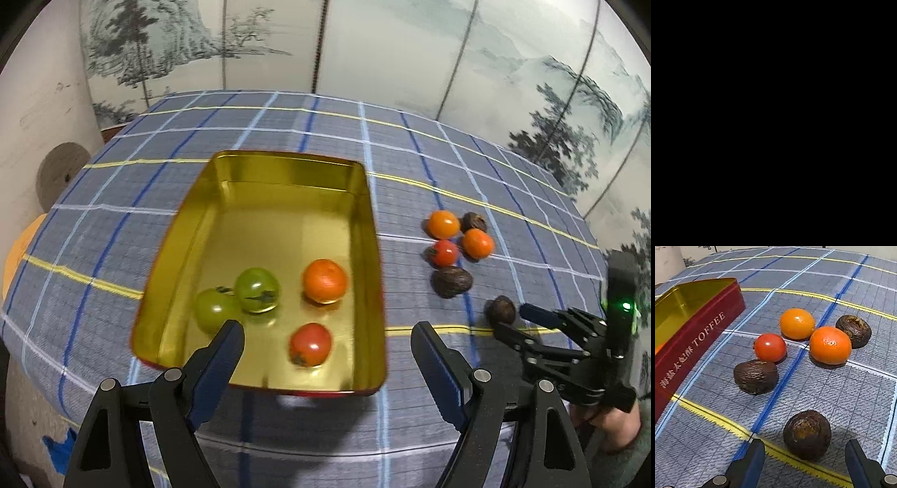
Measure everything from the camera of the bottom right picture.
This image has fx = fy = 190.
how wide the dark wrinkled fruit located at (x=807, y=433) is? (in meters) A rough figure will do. 0.03
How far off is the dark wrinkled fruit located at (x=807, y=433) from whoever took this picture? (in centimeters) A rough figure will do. 12
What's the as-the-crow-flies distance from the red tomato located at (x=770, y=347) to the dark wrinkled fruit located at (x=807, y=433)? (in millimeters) 91
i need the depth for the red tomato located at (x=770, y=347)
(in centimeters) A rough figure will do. 17
